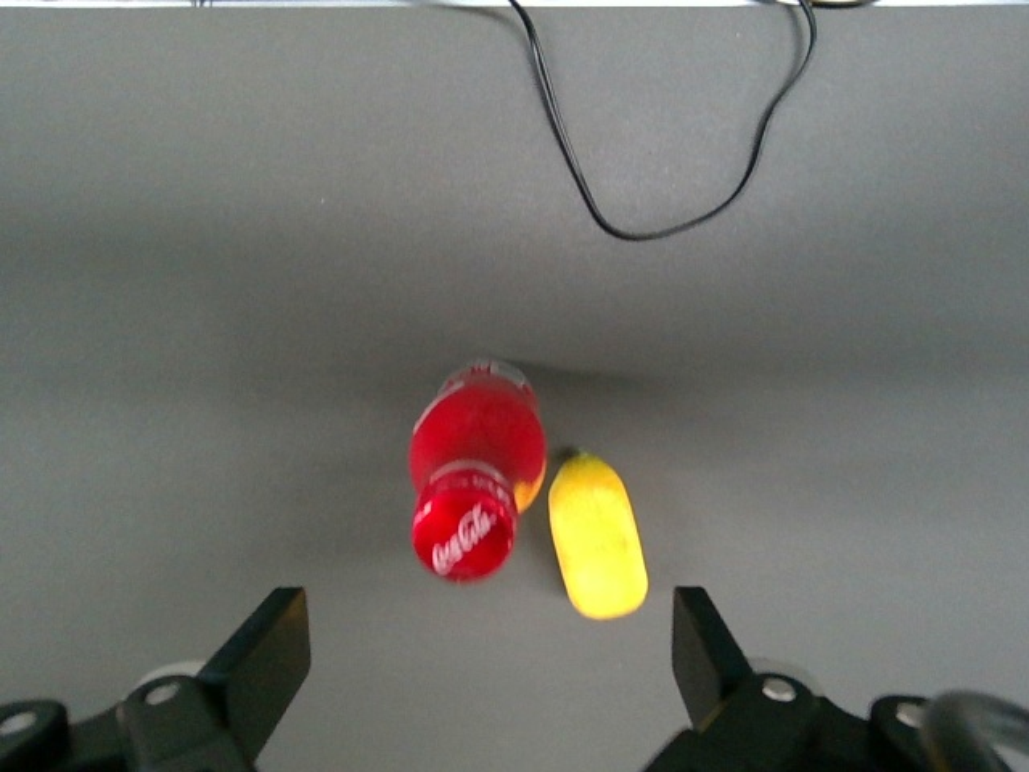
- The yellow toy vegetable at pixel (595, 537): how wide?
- Roughly 4.1 cm
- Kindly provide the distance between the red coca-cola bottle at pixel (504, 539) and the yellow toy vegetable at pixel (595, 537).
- Roughly 12.3 cm
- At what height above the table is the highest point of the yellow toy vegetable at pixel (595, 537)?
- Roughly 4.7 cm
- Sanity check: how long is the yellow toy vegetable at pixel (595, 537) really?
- Roughly 8.4 cm
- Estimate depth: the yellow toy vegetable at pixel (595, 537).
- Roughly 30.1 cm
